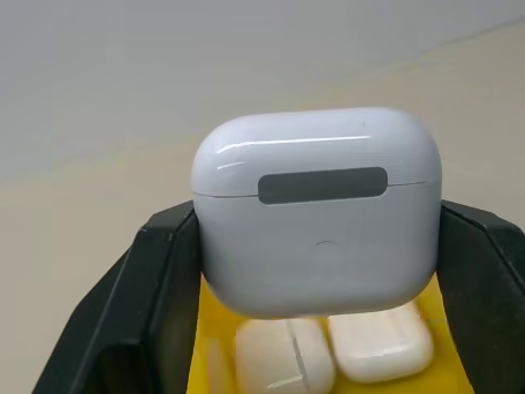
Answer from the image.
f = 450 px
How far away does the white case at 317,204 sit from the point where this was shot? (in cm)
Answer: The camera is 8.6 cm from the white case at 317,204.
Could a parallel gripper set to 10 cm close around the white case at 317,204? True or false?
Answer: True.
